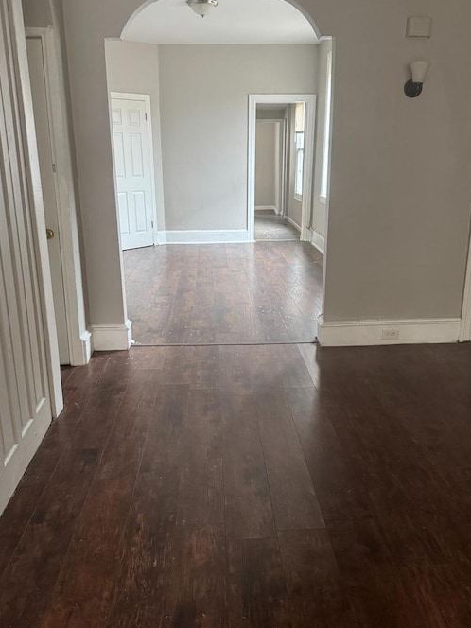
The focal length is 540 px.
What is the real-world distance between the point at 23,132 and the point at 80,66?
1.10 meters

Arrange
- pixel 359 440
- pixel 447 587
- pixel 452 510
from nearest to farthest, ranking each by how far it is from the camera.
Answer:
pixel 447 587, pixel 452 510, pixel 359 440

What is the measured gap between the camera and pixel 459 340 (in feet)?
12.9

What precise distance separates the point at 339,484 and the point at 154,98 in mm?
6812

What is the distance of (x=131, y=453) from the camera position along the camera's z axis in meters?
2.58

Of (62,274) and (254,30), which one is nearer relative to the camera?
(62,274)

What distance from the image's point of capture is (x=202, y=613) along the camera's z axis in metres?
1.69

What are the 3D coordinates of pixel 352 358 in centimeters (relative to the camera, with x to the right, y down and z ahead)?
(81, 31, 369)

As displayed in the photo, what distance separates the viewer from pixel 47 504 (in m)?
2.22

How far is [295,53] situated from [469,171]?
16.3 ft

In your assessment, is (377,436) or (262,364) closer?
(377,436)

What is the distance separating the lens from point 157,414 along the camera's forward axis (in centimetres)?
295

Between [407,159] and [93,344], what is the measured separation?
253 centimetres

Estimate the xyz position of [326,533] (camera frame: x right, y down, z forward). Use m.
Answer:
(0.35, 0.84, 2.04)

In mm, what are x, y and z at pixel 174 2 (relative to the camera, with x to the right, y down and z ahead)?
(-592, -3028, 5180)

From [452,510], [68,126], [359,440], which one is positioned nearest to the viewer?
[452,510]

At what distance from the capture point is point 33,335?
2.62m

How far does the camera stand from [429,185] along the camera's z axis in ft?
11.9

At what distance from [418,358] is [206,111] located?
5569 millimetres

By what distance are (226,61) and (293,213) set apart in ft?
10.6

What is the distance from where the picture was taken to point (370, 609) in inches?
67.2

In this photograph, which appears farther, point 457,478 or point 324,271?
point 324,271

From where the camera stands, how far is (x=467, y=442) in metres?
2.66
